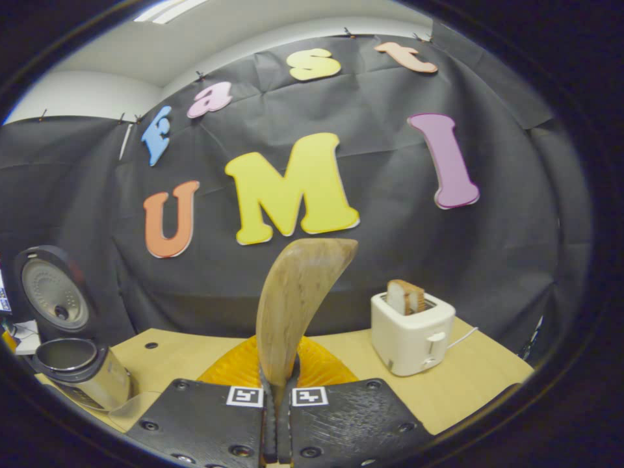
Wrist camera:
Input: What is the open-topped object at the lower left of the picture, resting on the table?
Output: It is a metallic, cylindrical container with a dark rim.
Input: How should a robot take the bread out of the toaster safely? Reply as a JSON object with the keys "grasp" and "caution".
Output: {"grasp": "pinch the exposed top of the bread gently and lift straight up", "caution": "the bread and slots may be hot, and squeezing hard could crush the bread"}
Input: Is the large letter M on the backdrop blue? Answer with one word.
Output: No
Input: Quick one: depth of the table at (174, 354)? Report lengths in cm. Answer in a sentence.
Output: It's about 45.7 centimetres away.
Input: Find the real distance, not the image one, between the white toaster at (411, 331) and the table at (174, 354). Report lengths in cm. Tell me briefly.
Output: Best guess: 65.9 centimetres.
